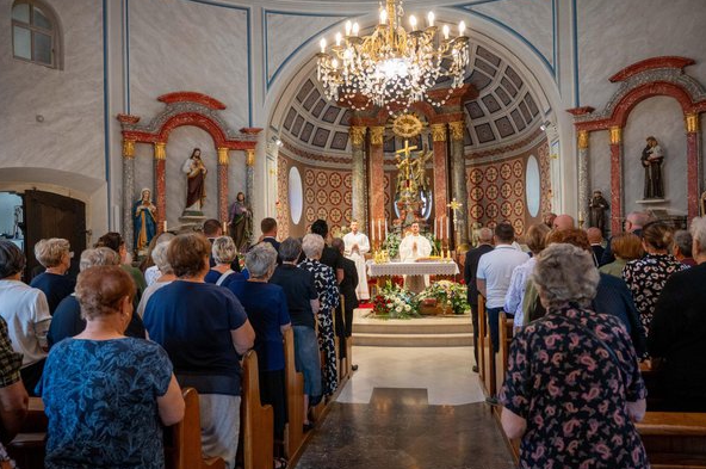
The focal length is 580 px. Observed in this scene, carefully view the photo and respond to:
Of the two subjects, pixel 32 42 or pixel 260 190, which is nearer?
pixel 32 42

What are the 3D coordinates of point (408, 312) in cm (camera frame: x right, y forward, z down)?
(89, 932, 125)

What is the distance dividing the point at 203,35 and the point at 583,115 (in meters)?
7.52

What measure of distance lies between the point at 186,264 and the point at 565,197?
961 centimetres

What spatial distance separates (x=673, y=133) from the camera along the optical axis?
10.0m

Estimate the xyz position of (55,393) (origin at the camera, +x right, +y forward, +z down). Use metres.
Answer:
(-1.00, 1.95, 0.53)

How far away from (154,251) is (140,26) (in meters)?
8.43

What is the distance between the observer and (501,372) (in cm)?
471

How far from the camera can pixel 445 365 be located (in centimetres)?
709

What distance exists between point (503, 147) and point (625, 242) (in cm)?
1193

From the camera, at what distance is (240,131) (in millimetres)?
11660

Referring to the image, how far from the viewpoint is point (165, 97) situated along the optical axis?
1083 centimetres

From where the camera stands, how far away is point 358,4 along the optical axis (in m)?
12.3

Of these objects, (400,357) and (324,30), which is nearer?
(400,357)

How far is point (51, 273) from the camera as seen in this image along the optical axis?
3762mm

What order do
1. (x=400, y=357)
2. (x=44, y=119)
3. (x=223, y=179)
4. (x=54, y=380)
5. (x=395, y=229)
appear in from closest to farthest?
(x=54, y=380) → (x=400, y=357) → (x=44, y=119) → (x=223, y=179) → (x=395, y=229)

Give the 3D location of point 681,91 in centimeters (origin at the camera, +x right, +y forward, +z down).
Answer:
(554, 974, -241)

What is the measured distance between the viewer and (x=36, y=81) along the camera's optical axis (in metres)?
9.35

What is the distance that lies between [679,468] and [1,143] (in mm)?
9729

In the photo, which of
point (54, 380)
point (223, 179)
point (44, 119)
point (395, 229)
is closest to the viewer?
point (54, 380)

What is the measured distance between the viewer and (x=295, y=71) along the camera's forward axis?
12.1 m

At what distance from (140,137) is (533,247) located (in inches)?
336

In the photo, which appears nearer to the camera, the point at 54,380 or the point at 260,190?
the point at 54,380
